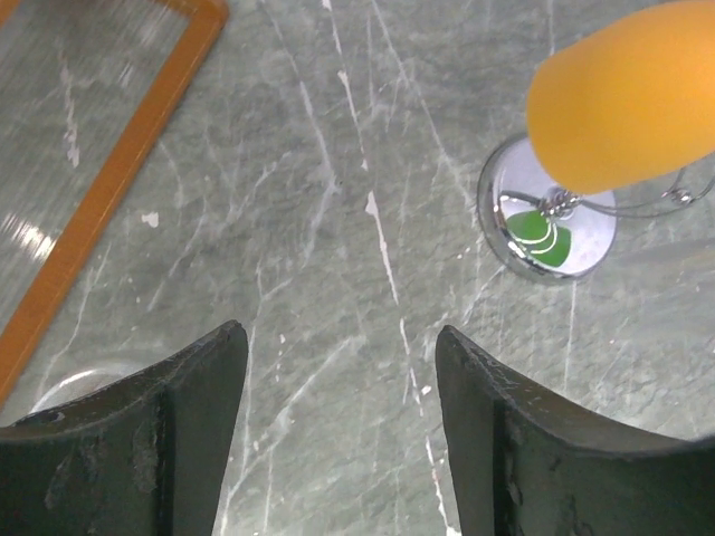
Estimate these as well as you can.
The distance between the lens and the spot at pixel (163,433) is 85 mm.
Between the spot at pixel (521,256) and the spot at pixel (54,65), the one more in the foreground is the spot at pixel (54,65).
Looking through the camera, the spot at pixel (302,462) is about 368 mm away.
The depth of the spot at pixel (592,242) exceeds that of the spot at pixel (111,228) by 96 mm.
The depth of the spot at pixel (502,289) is 439 mm.
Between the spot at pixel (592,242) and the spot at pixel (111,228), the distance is 416 mm.
